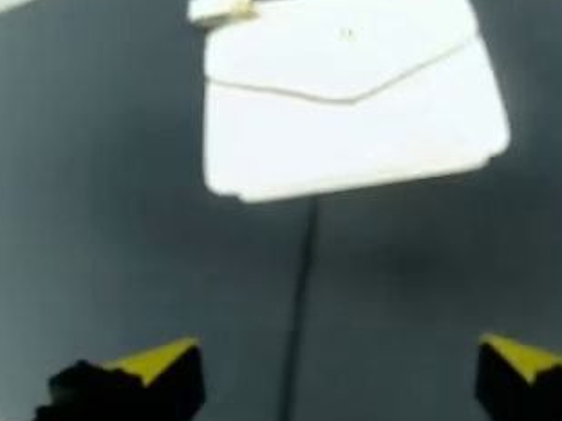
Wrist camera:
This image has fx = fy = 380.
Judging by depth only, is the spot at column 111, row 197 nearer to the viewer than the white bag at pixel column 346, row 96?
No

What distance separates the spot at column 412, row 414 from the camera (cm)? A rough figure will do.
27 cm

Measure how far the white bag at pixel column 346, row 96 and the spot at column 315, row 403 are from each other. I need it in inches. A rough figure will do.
10 in

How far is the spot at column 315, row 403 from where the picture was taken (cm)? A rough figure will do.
30 cm

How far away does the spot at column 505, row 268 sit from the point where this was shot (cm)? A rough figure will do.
26 cm

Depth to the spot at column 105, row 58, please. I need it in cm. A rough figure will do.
37 cm

